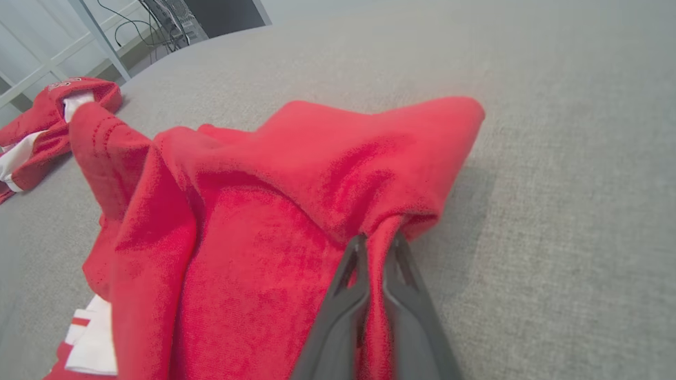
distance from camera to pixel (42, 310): 23.5 centimeters
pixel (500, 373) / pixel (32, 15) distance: 279.3 centimeters
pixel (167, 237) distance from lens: 14.4 centimeters
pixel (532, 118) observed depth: 15.5 centimeters
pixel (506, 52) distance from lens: 19.9 centimeters
